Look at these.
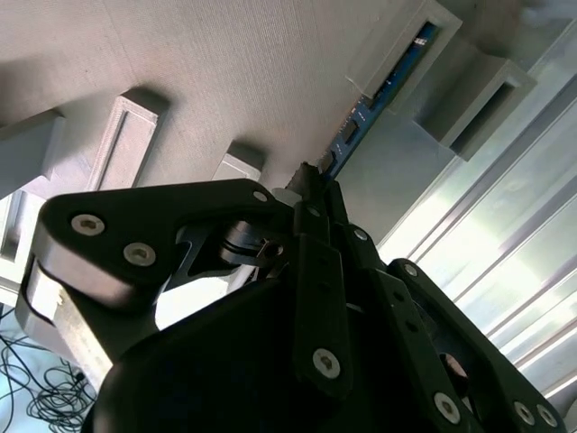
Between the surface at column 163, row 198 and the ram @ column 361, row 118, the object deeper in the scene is the ram @ column 361, row 118.
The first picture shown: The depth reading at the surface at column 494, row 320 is 0.221 metres.
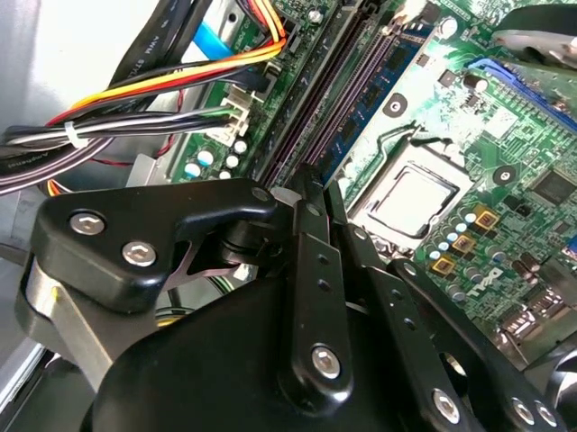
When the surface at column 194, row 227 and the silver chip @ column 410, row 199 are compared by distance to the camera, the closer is the surface at column 194, row 227.
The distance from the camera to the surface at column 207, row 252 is 0.111 metres.
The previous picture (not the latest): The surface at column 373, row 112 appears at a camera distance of 0.130 metres.
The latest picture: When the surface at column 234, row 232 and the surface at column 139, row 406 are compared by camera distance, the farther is the surface at column 234, row 232.
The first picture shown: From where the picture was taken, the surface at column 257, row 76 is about 0.145 metres away.
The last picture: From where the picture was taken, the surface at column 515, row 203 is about 0.198 metres away.
